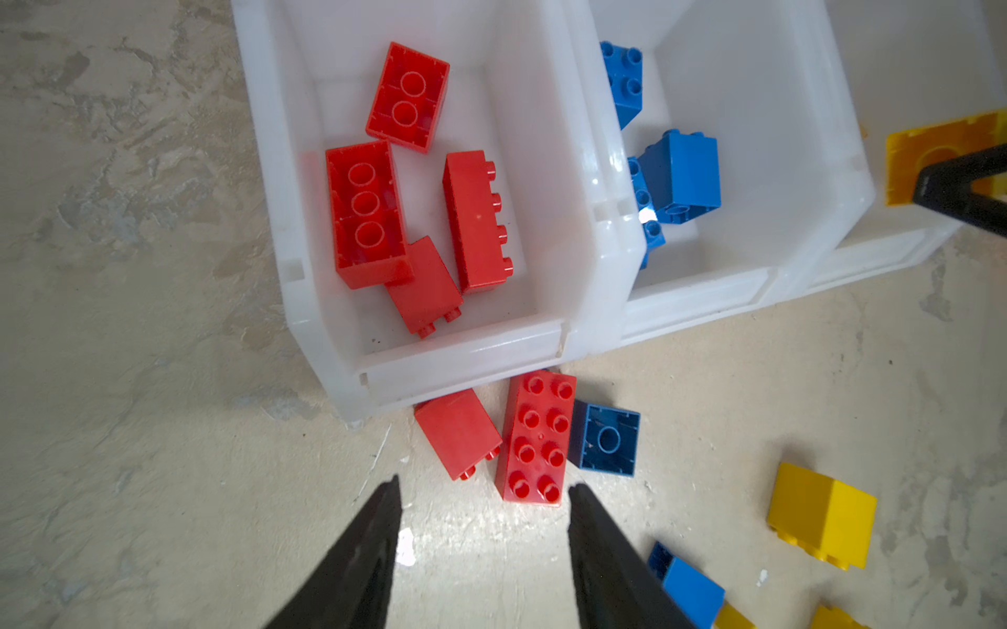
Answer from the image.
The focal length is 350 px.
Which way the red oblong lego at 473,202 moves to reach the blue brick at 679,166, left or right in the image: right.
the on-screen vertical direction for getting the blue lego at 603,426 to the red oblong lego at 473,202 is up
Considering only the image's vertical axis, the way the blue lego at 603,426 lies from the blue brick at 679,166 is down.
